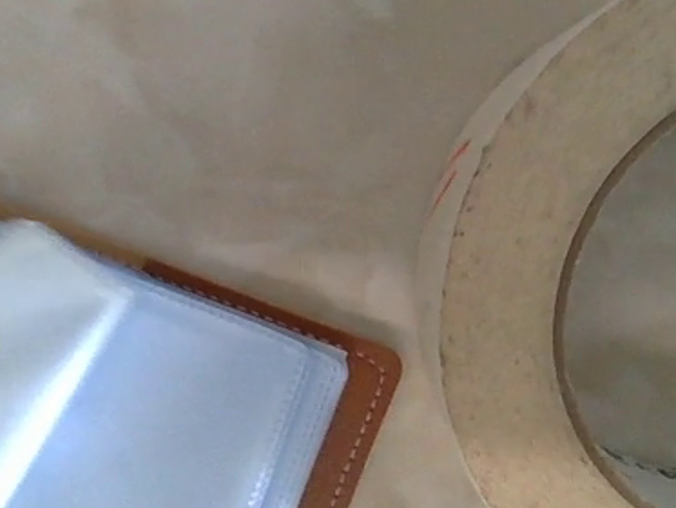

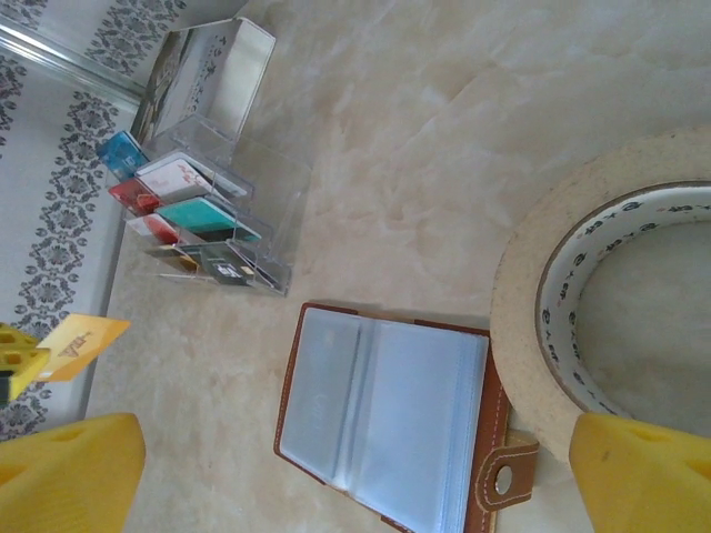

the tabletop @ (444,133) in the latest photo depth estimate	25 cm.
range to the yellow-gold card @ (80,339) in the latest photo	34 cm.
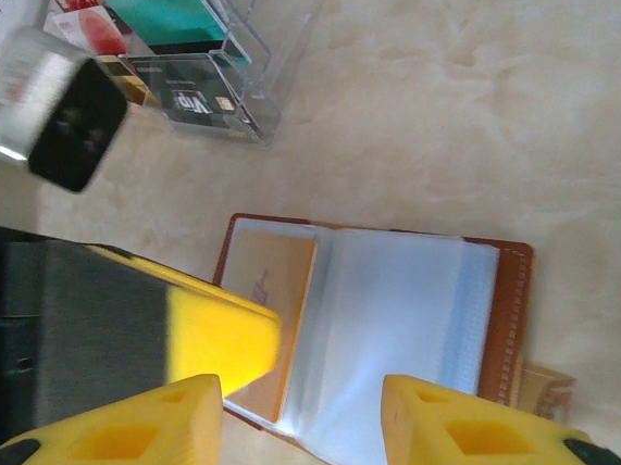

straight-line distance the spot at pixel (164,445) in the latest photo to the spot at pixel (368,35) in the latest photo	22 cm.
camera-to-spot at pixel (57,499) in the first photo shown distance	14 cm.
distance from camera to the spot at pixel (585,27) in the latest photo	16 cm.
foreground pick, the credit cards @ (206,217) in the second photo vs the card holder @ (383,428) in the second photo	The card holder.
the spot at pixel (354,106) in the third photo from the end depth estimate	15 cm.
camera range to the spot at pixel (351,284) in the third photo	18 cm.
